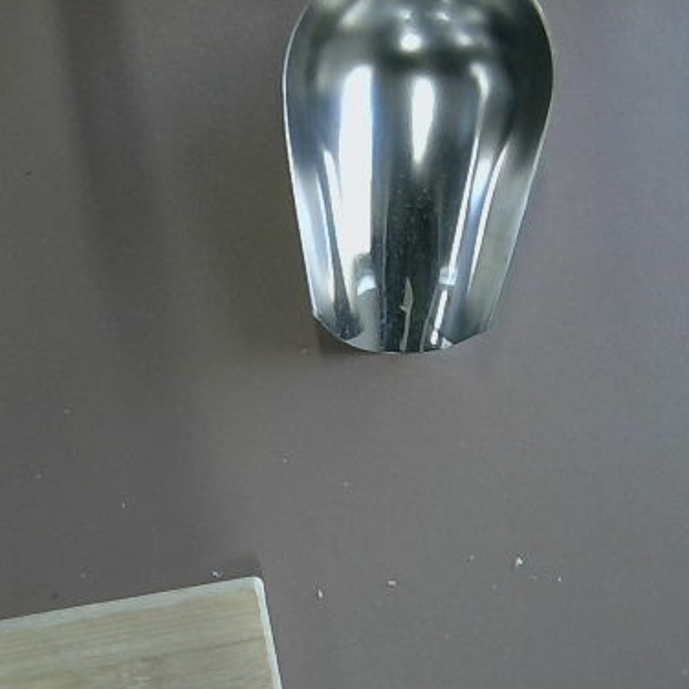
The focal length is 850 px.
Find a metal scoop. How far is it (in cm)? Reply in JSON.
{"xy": [418, 167], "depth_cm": 31.7}
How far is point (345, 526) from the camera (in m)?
0.342
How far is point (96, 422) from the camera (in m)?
0.342
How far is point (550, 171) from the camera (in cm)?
34.1
